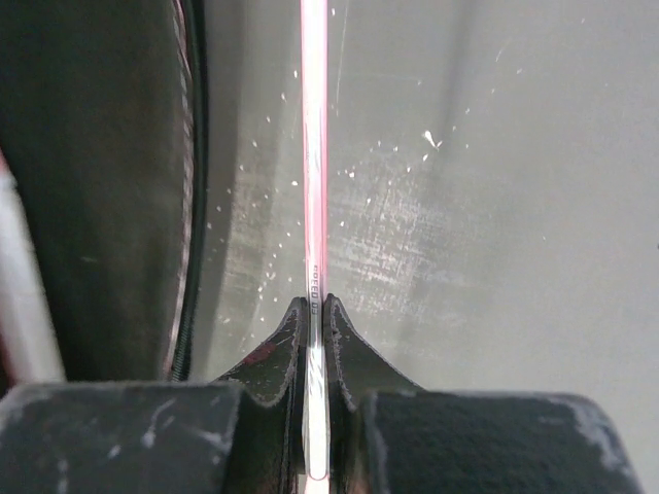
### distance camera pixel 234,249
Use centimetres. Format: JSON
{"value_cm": 24.1}

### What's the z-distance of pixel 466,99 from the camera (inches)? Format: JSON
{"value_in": 9.0}

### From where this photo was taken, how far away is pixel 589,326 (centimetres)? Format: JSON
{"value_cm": 27.1}

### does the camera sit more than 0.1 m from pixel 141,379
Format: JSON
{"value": true}

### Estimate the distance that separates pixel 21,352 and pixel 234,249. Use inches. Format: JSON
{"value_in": 5.1}

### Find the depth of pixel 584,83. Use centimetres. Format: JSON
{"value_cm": 23.0}

